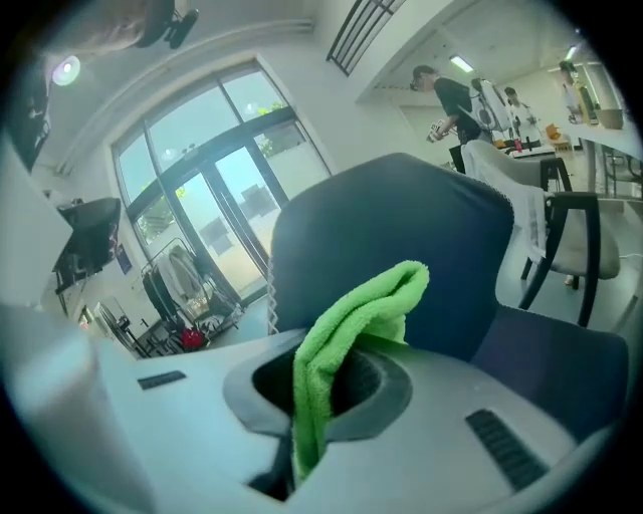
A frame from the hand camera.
(1) how far between the point at 400,171 and the point at 402,163
In centimetres, please.
Solution: 2.0 cm
(2) Verify: the point at 400,171 has smaller depth from the camera than the point at 296,379. Write 1 for yes and 0 for no.
Solution: 0
(3) When you look at this picture and think about how far things are from the camera, which would you say is nearer, the point at 406,131 or the point at 325,330?
Solution: the point at 325,330
(4) How far does the camera sit from the point at 356,127 (centimetres)?
Solution: 213.6 cm
